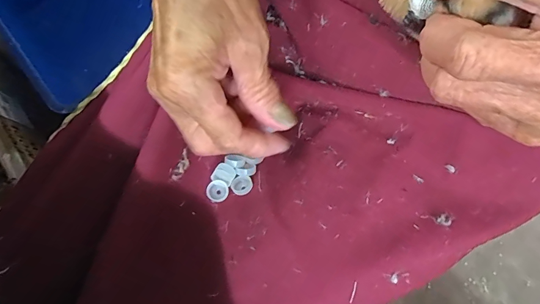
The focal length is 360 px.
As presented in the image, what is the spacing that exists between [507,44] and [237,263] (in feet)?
0.61

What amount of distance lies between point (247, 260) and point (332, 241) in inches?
2.18

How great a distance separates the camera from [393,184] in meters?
0.24

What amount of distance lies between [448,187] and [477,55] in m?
0.13

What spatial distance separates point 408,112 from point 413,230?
0.07 m

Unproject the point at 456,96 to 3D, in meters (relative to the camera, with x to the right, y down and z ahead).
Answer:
(0.078, -0.023, 0.150)

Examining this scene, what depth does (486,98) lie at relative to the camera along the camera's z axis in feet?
0.47

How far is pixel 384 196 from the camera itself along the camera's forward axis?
23.2 cm

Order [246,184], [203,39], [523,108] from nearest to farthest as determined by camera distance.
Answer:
[523,108], [203,39], [246,184]

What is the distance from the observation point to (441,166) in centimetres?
23.5

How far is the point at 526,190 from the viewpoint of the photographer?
0.22 meters

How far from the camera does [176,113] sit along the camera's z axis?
20.9 centimetres

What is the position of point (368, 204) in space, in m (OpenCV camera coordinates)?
(0.063, 0.033, 0.230)

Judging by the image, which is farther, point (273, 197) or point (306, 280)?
point (273, 197)

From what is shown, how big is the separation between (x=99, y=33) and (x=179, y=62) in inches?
40.22

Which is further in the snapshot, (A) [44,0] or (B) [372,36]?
(A) [44,0]

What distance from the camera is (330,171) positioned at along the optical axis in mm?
243

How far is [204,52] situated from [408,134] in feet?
0.48

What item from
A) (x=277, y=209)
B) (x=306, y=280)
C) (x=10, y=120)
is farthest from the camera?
(x=10, y=120)

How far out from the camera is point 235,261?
235 mm

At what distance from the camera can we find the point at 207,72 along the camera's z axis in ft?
0.59

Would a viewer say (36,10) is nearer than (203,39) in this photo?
No

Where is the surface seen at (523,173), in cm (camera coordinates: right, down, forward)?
(15.5, 1.3, 21.8)
